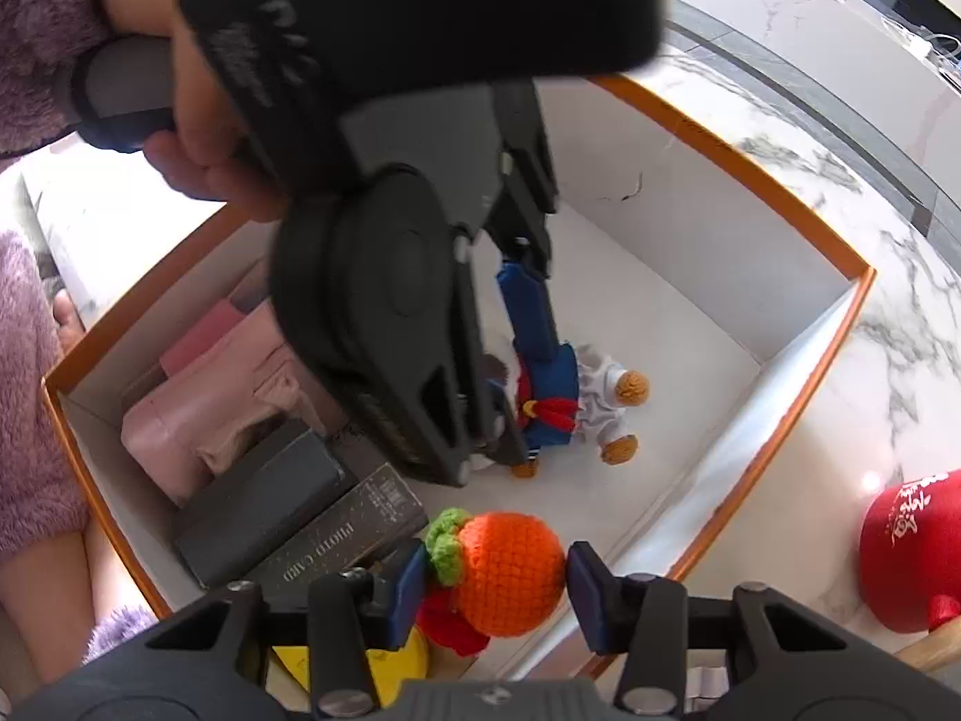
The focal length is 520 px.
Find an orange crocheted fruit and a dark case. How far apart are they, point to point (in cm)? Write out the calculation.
Orange crocheted fruit: at (513, 577), depth ≈ 11.7 cm
Dark case: at (287, 478), depth ≈ 19.9 cm
Gap across the image ≈ 9.4 cm
Depth gap = 19.9 - 11.7 = 8.2 cm
Straight-line distance = √(gap across the image² + depth gap²) = √(9.4² + 8.2²) = 12.5 cm
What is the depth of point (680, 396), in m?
0.264
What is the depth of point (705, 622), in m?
0.083
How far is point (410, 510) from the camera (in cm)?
20.8
